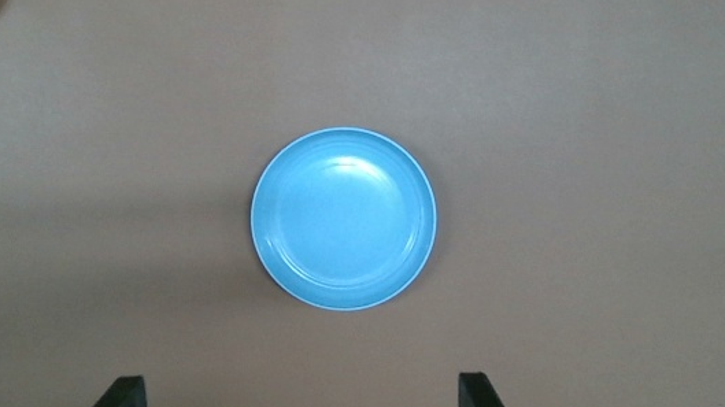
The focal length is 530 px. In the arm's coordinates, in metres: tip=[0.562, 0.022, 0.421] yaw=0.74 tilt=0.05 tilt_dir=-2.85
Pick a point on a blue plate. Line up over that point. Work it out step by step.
Blue plate: at (344, 219)
Spot straight below the gripper: (341, 206)
Offset right in the picture ≈ 0.004 m
Offset up in the picture ≈ -0.015 m
Picture right, in the arm's axes = (cos(yaw), sin(yaw)) = (cos(0.74), sin(0.74)) = (0.738, 0.674)
Picture up, in the arm's axes = (-sin(yaw), cos(yaw)) = (-0.674, 0.738)
Move = offset right × picture right + offset up × picture up = 0.004 × (0.738, 0.674) + (-0.015) × (-0.674, 0.738) = (0.013, -0.008) m
Target = tip + move = (0.562, 0.022) + (0.013, -0.008) = (0.575, 0.014) m
Length of the move = √(0.013² + (-0.008)²) = 0.015 m
Already lined up (within 0.02 m)? 0.015 < 0.02, so yes
